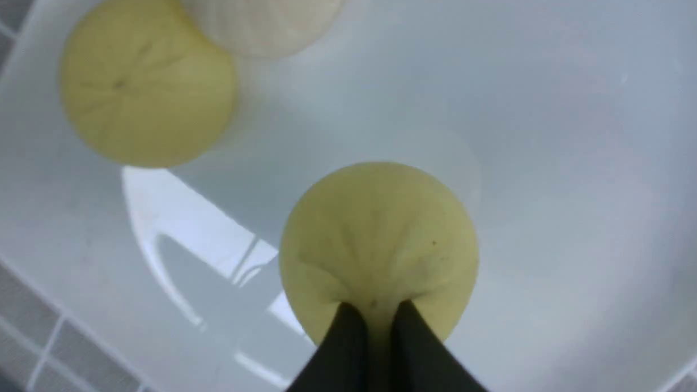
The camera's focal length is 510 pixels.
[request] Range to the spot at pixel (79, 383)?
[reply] about 9.0 in
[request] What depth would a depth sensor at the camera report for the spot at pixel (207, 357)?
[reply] about 8.1 in
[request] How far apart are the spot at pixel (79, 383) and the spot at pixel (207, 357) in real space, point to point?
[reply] about 2.7 in
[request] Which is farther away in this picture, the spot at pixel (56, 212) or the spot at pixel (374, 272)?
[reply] the spot at pixel (56, 212)
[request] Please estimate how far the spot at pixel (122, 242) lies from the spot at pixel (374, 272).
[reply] about 5.5 in
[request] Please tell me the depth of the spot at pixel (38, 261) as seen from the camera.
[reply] about 8.7 in
